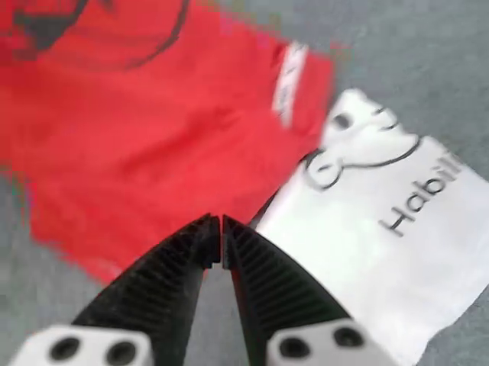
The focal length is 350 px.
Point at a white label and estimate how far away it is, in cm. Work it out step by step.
Location: (289, 85)
Endpoints: (280, 119), (297, 43)
Size in the image = √((297 − 280)² + (119 − 43)²) = 78 px
Real size ≈ 4.8 cm
Distance = focal length × real size ÷ size in the image = 350 × 4.8 ÷ 78 = 21.5 cm
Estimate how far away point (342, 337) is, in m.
0.078
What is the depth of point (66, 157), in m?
0.223
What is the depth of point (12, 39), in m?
0.203
